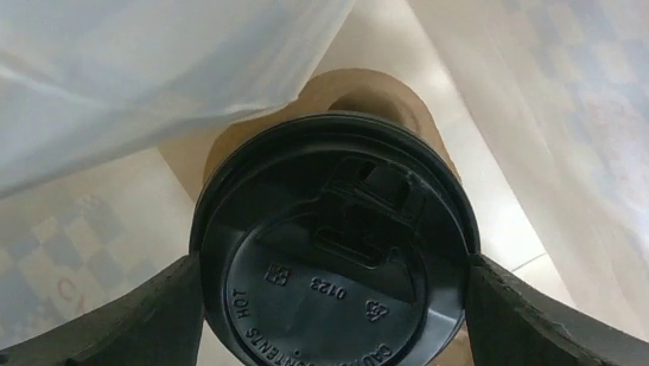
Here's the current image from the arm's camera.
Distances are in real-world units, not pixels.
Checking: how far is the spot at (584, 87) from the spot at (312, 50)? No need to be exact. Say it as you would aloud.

Fifteen centimetres.

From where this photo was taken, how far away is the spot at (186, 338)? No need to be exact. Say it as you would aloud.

Twelve centimetres.

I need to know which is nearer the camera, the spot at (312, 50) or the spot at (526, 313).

The spot at (526, 313).

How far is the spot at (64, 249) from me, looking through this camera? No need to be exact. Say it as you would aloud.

Twenty-five centimetres.

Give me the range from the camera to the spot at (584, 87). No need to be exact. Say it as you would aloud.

Twenty-eight centimetres.

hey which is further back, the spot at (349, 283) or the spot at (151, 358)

The spot at (349, 283).

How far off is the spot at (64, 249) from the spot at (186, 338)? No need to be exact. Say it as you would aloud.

Sixteen centimetres.

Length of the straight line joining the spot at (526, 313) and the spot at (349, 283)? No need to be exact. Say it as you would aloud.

Six centimetres.

